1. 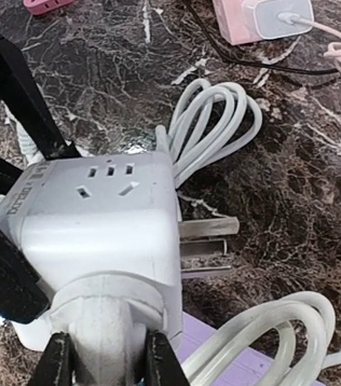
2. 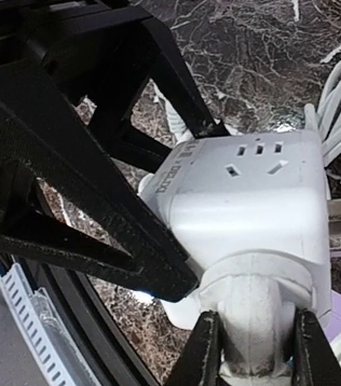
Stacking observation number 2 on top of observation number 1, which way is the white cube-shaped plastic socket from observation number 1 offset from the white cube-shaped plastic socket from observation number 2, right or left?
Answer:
left
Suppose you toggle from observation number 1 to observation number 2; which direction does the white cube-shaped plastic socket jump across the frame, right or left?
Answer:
right
